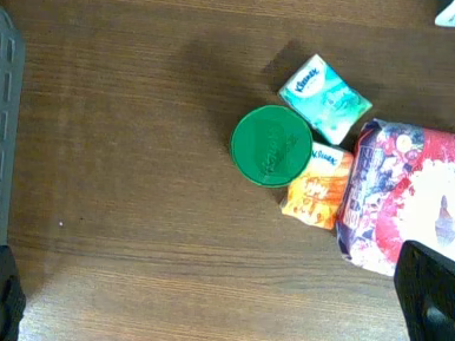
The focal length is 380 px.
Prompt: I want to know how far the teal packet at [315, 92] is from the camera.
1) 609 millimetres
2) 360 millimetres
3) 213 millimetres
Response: 2)

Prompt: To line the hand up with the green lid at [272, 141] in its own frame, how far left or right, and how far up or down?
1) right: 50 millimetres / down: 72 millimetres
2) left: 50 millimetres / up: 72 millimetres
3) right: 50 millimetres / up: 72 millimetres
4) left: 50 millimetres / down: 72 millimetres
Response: 1)

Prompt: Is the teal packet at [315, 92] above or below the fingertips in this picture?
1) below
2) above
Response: 2)

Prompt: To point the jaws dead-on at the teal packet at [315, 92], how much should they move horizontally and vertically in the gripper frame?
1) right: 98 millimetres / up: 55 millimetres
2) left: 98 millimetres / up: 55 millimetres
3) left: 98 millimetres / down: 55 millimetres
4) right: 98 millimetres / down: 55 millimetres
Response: 4)

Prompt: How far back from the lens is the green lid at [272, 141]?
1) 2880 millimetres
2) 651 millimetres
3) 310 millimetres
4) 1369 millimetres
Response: 3)

